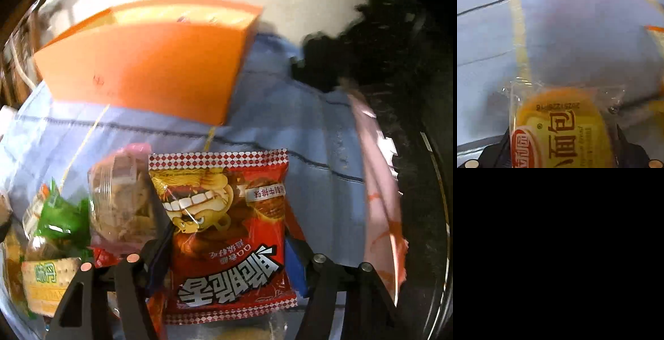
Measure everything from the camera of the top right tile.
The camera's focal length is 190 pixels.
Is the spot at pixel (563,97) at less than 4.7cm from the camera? No
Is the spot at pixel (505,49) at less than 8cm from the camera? No
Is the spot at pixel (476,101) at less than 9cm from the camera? No
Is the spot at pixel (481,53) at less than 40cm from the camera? Yes
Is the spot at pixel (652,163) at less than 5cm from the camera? No
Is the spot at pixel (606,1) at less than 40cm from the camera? Yes
